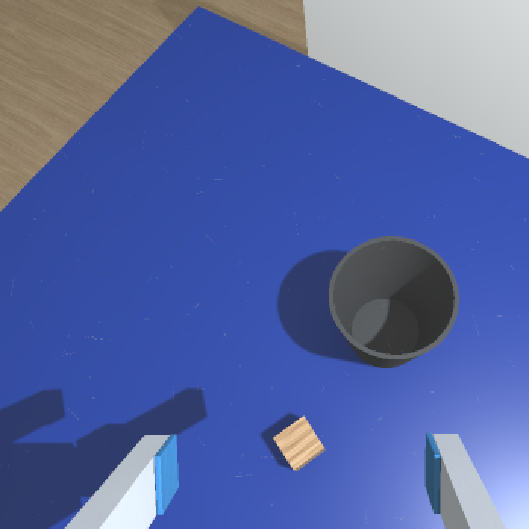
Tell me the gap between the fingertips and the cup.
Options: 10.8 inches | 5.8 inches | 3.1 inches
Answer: 10.8 inches
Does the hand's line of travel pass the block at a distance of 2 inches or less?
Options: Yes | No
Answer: No
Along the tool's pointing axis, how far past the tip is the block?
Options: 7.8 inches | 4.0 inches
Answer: 7.8 inches
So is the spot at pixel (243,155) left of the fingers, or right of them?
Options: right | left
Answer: left
